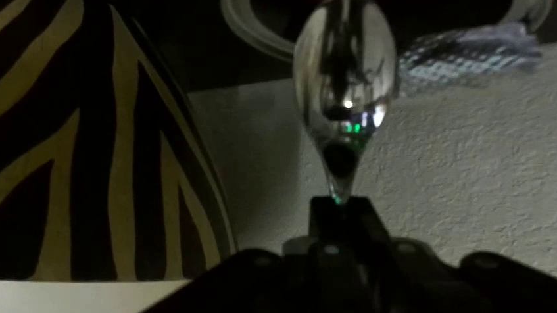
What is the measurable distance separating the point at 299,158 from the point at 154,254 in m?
0.192

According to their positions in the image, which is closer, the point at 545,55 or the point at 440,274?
the point at 440,274

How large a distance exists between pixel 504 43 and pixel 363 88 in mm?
39

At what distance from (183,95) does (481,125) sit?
187 mm

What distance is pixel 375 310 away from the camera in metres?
0.096

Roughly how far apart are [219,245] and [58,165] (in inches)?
3.88

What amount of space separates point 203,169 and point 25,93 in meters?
0.102

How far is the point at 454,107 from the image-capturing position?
0.316 m

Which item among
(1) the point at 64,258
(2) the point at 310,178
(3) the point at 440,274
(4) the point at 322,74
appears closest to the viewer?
(3) the point at 440,274

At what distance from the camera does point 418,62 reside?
0.481 ft

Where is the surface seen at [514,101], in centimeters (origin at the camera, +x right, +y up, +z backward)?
(14.0, 3.2, -29.8)

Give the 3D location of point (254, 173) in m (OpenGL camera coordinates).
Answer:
(-0.021, -0.015, -0.413)

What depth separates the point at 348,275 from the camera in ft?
0.370

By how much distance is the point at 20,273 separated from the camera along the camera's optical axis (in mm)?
174

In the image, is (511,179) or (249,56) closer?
(511,179)

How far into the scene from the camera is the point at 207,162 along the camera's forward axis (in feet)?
0.946

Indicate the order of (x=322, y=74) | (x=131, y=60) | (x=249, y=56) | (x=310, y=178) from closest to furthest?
(x=322, y=74), (x=131, y=60), (x=249, y=56), (x=310, y=178)

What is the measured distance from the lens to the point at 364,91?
14.0 cm

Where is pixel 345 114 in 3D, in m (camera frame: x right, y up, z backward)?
(0.019, 0.012, -0.143)

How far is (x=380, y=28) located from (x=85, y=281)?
14.5 centimetres

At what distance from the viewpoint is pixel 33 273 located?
0.177 metres

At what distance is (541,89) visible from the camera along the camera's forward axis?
0.291 m

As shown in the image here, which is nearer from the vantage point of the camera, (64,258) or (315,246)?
(315,246)
